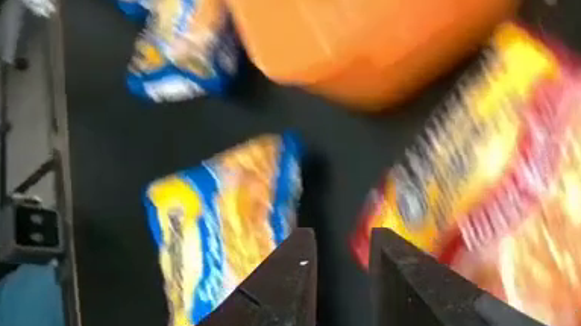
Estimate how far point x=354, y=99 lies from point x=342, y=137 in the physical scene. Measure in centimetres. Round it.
Around 4cm
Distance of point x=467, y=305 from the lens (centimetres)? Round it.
Around 7cm
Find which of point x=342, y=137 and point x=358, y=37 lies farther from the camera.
Point x=342, y=137
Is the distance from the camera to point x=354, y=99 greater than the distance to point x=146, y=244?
No
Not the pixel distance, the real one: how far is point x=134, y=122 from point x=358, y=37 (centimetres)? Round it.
Around 27cm
